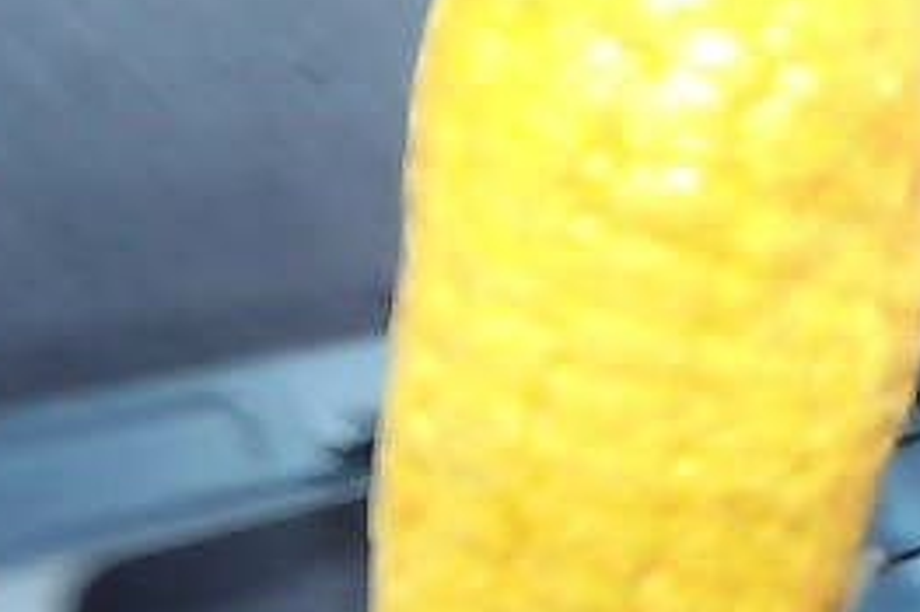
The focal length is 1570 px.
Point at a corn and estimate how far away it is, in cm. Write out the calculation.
Position in the image: (655, 540)
Edges: (373, 489), (860, 539)
Apparent size = √((860 − 373)² + (539 − 489)²) = 490 px
Actual size ≈ 3.4 cm
Depth = focal length × actual size / apparent size = 1570 × 3.4 / 490 = 10.9 cm
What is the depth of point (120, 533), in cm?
33.9
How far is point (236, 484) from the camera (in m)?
0.35
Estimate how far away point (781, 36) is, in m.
0.09
